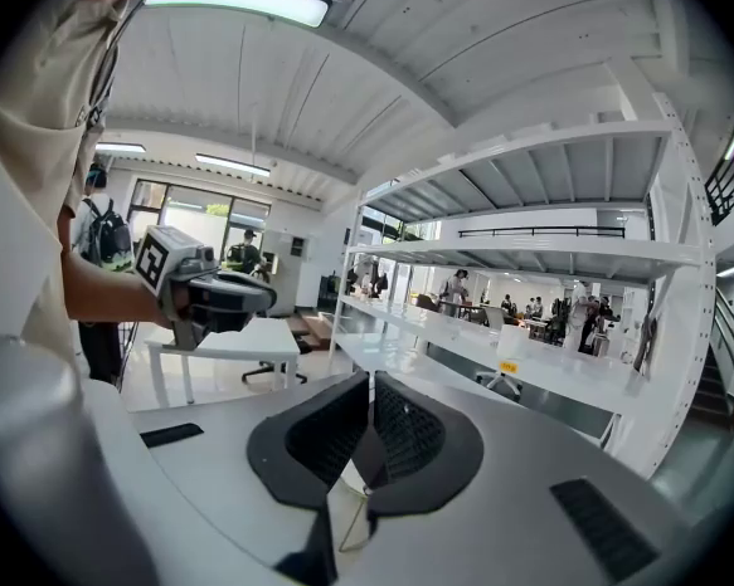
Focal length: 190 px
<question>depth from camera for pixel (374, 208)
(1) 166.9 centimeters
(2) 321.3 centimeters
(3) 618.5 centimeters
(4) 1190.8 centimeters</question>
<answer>1</answer>
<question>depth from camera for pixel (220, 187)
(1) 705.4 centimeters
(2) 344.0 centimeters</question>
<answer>2</answer>
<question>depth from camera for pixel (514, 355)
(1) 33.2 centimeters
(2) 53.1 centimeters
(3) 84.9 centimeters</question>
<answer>2</answer>
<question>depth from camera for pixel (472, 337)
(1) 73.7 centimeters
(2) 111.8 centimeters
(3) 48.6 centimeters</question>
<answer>1</answer>
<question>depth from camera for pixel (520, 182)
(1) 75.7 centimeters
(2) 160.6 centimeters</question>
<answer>1</answer>
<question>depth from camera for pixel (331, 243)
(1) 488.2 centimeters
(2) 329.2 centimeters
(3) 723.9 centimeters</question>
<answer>1</answer>
